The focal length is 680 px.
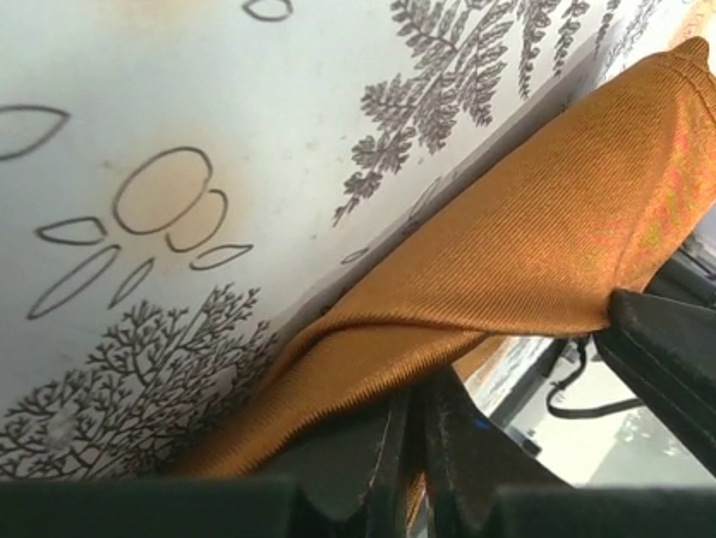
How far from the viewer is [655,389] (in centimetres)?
12.4

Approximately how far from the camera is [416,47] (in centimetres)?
8.8

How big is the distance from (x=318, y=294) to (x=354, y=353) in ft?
0.04

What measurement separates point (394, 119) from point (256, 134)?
27 mm

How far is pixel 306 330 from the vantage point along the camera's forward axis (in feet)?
0.37

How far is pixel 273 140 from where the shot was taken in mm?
77

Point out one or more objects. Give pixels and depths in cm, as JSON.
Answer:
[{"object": "napkin", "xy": [538, 243], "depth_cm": 11.9}]

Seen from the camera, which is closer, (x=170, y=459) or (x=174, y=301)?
(x=174, y=301)

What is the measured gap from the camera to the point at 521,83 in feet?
0.40

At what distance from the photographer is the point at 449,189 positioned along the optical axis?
127mm

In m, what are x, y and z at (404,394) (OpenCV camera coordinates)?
(0.008, 0.020, 0.110)

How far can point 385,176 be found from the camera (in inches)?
4.07

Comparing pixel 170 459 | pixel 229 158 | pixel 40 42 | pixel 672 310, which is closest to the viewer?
pixel 40 42

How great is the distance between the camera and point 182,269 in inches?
3.09

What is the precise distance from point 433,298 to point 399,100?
0.113 feet

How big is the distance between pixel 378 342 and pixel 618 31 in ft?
0.31

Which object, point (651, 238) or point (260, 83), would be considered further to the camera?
point (651, 238)

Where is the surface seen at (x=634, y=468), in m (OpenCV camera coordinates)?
(1.126, 0.812, 2.632)
